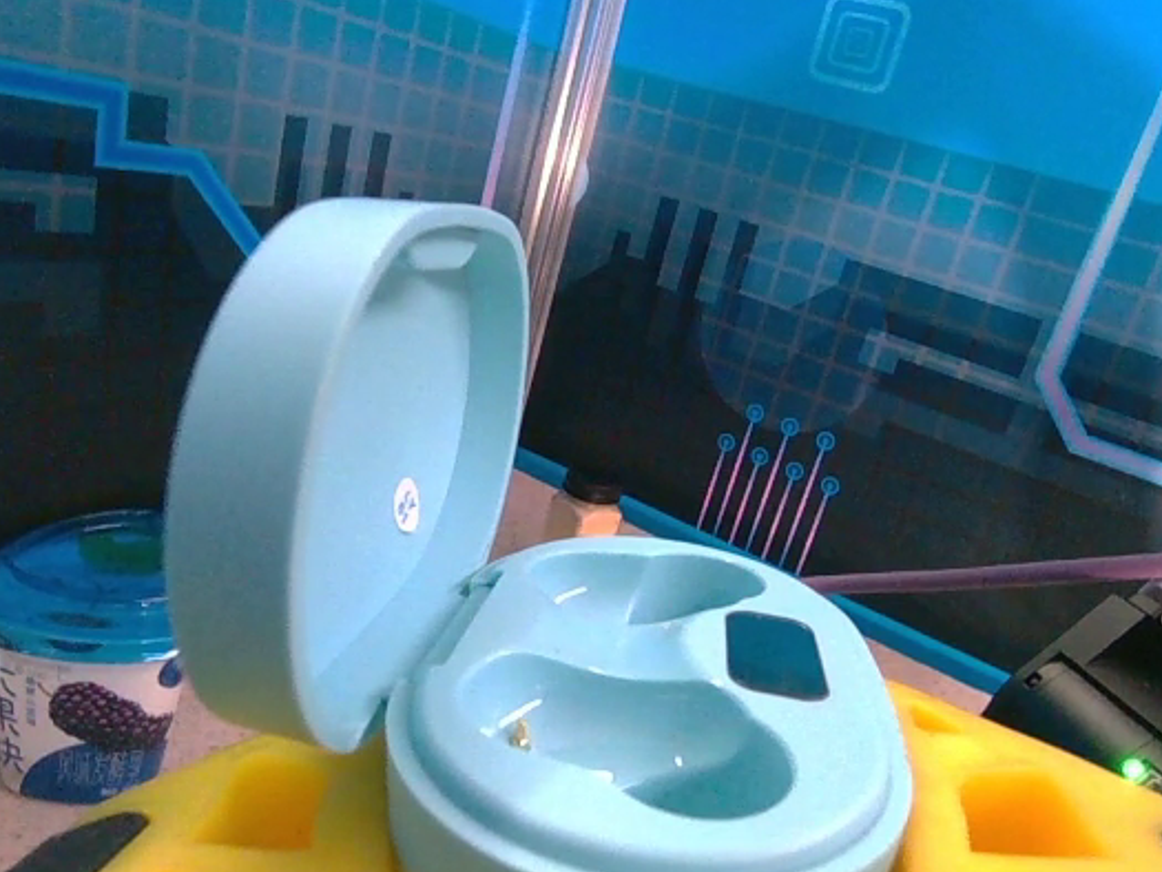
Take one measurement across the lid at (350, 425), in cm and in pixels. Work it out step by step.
Physical size ≈ 3.7 cm
Endpoints: (274, 732), (406, 201)
Size in the image = √((406 − 274)² + (732 − 201)²) = 547 px
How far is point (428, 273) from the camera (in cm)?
7.9
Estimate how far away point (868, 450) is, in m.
0.80
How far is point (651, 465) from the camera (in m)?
0.90
